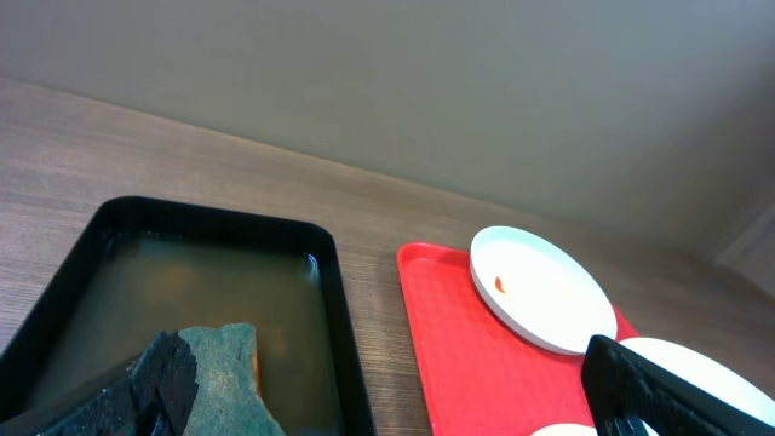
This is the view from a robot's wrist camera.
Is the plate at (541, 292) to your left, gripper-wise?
no

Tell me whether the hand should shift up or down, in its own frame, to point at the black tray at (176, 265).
down

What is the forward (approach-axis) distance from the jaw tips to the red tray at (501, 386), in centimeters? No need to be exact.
17 centimeters

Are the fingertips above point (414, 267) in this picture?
no

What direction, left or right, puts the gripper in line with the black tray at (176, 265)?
left

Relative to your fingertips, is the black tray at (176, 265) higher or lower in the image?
higher

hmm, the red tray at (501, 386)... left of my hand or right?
right

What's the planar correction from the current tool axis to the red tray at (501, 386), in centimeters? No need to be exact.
right by 10 centimeters and down by 21 centimeters

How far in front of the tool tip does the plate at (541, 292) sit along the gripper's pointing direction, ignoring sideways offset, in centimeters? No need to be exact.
31 centimeters

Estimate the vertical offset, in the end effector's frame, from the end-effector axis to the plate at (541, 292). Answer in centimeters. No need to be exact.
down by 21 centimeters

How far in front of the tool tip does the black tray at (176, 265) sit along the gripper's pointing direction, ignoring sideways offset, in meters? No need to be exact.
0.20 meters

